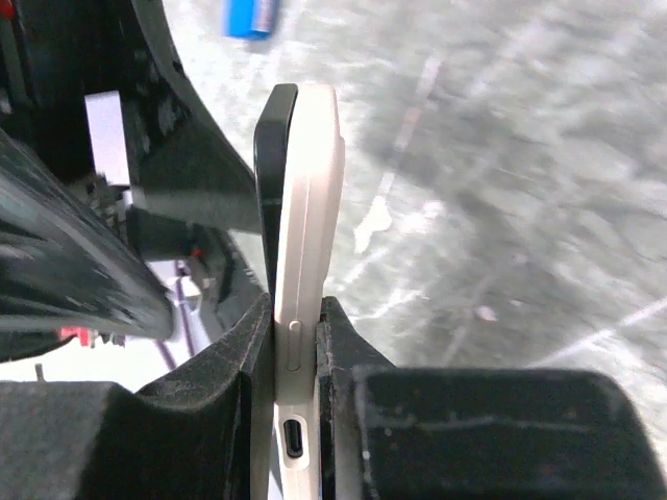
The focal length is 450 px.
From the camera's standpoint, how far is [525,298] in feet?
0.58

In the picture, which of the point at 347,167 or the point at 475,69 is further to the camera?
the point at 347,167

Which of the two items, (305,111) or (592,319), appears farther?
(592,319)

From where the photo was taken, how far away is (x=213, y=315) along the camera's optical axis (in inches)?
18.11

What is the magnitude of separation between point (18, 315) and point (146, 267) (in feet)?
0.15

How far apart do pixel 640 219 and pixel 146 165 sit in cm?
19.0

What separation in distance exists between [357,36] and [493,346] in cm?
17.6

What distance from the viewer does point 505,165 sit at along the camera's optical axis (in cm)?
18.1

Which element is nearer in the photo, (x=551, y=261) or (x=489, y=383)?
(x=489, y=383)

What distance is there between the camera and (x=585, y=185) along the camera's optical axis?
0.16 m

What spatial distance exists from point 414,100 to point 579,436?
0.678 feet

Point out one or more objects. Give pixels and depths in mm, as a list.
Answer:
- pale beige phone case [309,208]: 101 mm
- black phone [273,156]: 113 mm

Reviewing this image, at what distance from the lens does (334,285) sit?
285 millimetres

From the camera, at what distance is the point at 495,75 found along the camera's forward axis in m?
0.18

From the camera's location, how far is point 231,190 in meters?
0.20

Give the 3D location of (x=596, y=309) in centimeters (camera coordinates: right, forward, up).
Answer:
(9.0, 15.6, -2.0)

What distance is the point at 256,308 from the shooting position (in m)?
0.13

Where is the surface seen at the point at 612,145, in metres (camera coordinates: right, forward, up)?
(0.090, 0.148, 0.034)
